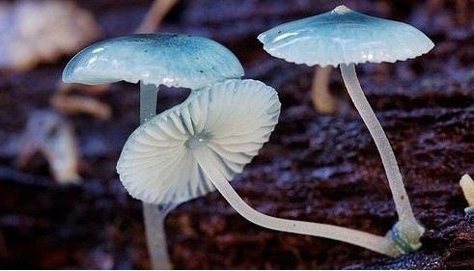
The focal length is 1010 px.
- length (the mushroom cap near [153, 61]): 1 centimeter
- the blue cap mushroom near [347, 52] width across: 1 centimeter
- 3D distance between the mushroom cap near [153, 61] and the mushroom cluster near [239, 116]: 1 centimeter
- the blue cap mushroom near [347, 52] depth: 6 centimeters
